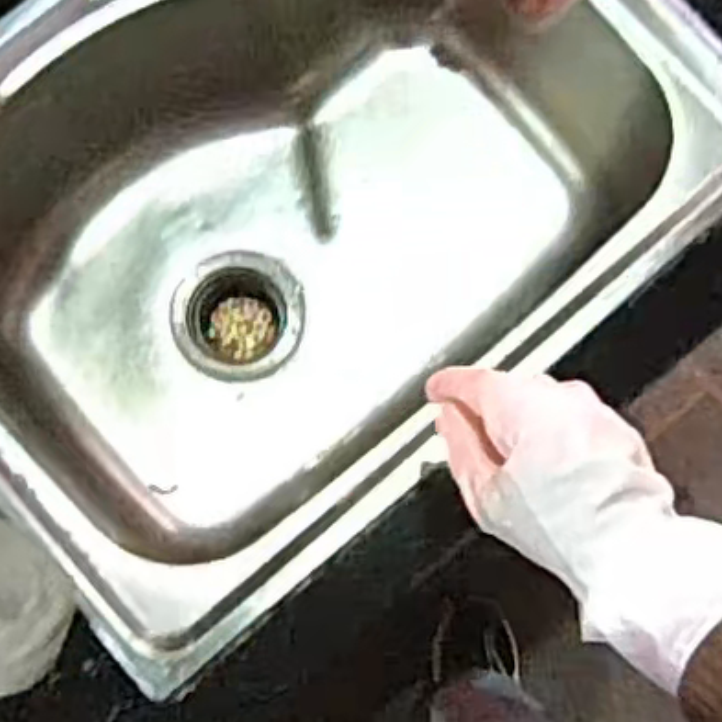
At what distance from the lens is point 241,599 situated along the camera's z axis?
70.3 centimetres

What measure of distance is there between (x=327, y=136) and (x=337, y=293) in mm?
132

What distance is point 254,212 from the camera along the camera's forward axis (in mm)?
949

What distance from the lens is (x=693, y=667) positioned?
18.33 inches

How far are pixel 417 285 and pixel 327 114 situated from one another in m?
0.165

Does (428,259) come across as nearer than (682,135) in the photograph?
No

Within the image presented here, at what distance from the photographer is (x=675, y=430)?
1466 mm

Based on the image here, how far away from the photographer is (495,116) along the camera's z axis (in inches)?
37.30

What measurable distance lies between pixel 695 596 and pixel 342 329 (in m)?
0.510

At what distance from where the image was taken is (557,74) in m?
0.923

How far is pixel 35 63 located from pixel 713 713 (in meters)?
0.613

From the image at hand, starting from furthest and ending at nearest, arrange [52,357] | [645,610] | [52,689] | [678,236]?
[52,357]
[678,236]
[52,689]
[645,610]

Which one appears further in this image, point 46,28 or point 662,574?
point 46,28

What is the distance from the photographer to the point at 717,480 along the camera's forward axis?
1.477 m

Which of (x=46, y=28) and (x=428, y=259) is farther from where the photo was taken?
(x=428, y=259)

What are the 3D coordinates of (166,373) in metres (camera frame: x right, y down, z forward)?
(-0.162, 0.012, 0.923)

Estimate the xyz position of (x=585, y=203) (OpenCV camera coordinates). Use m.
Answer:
(0.181, -0.126, 0.923)

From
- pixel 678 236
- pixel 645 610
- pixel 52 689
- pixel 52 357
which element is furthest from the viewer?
pixel 52 357

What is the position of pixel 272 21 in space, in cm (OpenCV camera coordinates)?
(-6.9, -26.1, 89.0)

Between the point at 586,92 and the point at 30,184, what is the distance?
441 mm

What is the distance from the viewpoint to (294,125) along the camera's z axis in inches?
38.20

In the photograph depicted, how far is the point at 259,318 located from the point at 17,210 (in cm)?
23.3

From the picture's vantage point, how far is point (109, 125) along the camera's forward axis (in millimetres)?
886
